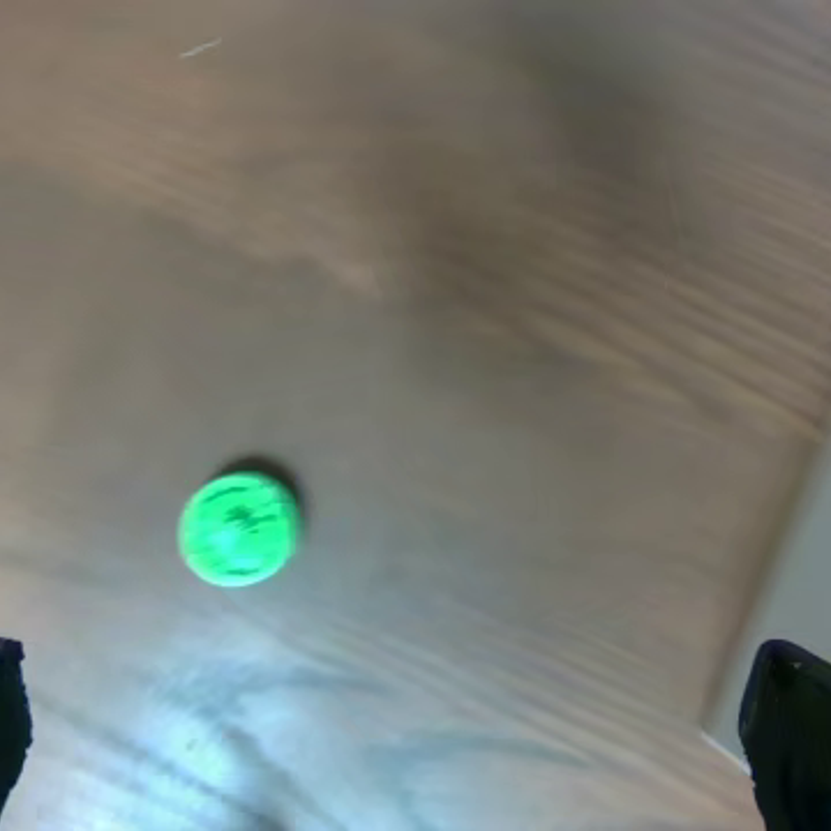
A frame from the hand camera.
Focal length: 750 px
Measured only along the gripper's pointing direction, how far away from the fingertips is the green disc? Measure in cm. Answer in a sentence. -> I'd say 22.3 centimeters.
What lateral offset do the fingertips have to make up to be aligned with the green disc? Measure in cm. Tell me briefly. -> Approximately 6.4 centimeters to the left.
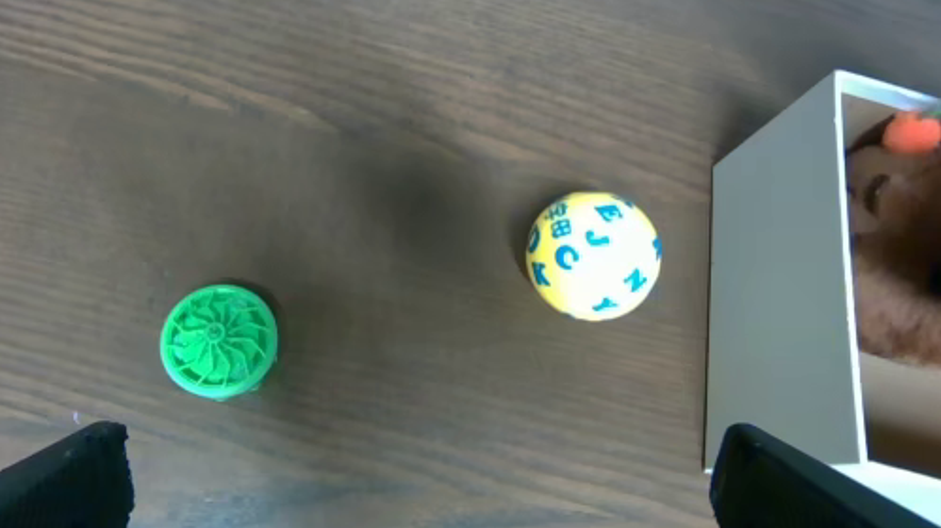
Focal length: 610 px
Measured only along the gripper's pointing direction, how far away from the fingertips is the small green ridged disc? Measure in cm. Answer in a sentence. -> I'd say 15.6 centimeters.
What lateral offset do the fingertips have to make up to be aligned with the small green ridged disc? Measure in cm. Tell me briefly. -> Approximately 8.8 centimeters to the left.
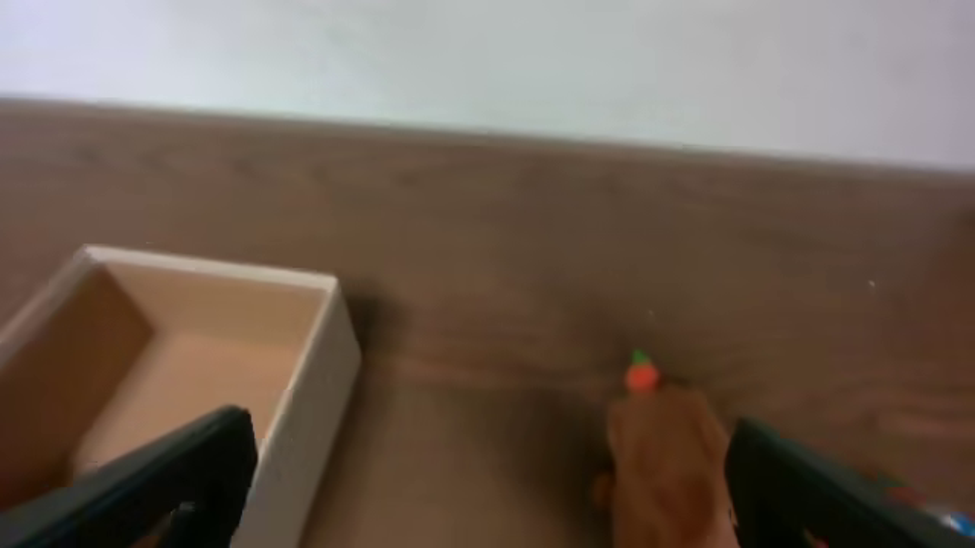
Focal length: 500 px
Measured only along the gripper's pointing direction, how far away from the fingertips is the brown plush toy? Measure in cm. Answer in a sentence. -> I'd say 12.4 centimeters.
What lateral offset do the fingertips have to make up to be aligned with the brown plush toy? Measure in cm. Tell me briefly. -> Approximately 9.8 centimeters to the right.
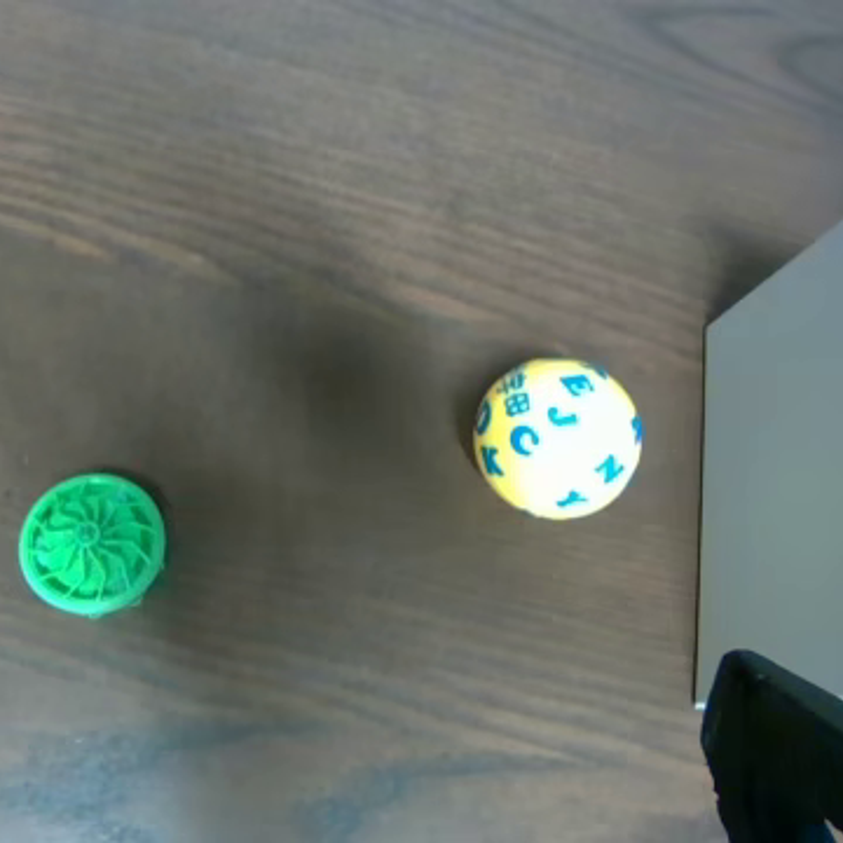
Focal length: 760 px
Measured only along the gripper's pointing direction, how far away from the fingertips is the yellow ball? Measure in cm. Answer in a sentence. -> I'd say 18.4 centimeters.
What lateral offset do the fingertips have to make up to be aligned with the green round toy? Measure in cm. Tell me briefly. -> Approximately 8.7 centimeters to the left.
